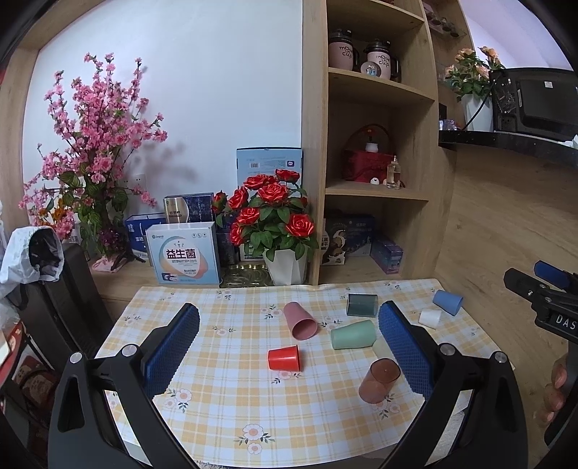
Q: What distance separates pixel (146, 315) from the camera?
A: 58.7 centimetres
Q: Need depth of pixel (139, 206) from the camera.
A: 96.8 centimetres
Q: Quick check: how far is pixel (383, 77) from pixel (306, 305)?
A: 90.9 centimetres
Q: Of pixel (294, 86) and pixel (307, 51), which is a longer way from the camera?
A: pixel (294, 86)
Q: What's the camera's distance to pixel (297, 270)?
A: 76.1 centimetres
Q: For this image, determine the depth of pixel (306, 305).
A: 69.7 centimetres
